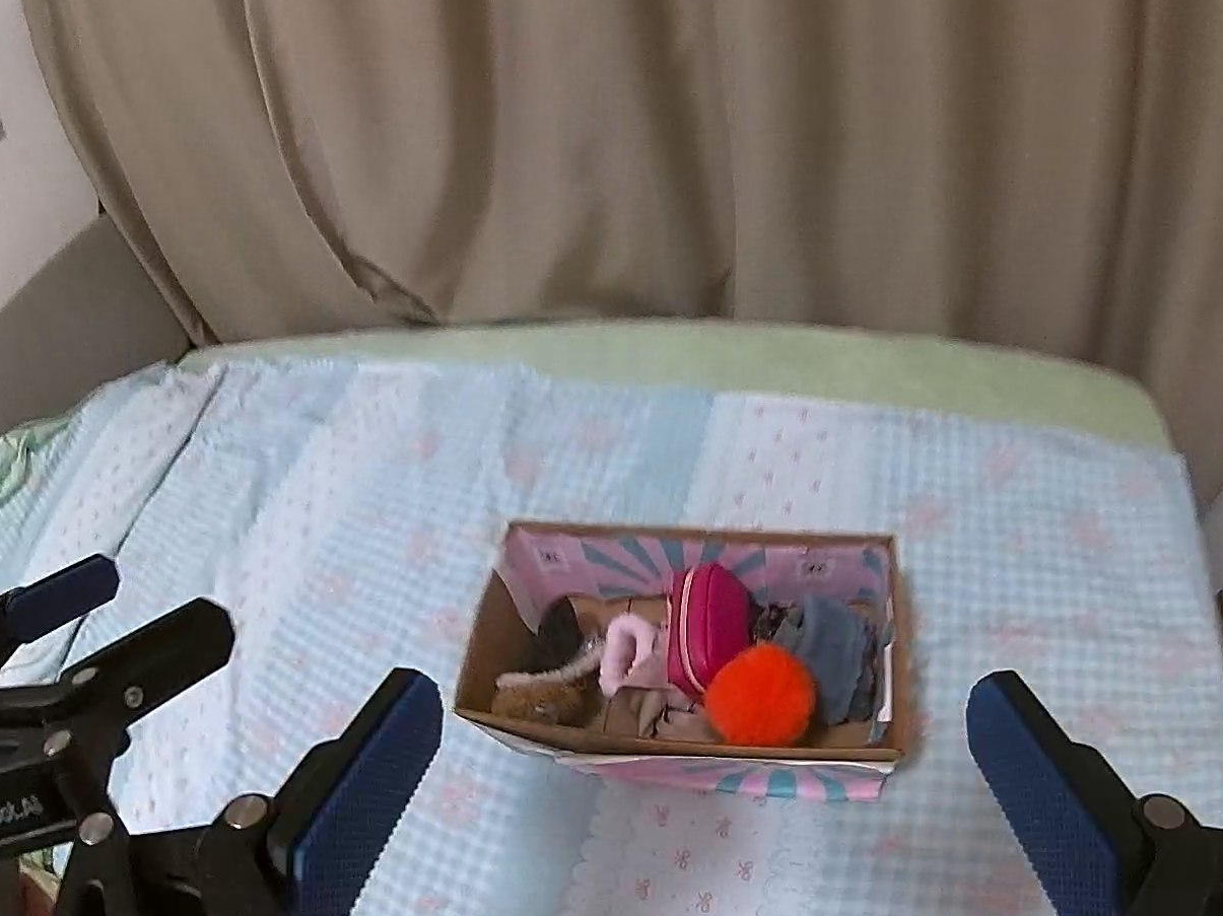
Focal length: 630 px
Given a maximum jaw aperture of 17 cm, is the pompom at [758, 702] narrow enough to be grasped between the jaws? yep
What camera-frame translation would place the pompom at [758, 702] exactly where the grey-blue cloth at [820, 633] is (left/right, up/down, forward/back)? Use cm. right by 4.7 cm, up by 3.5 cm and forward by 4.3 cm
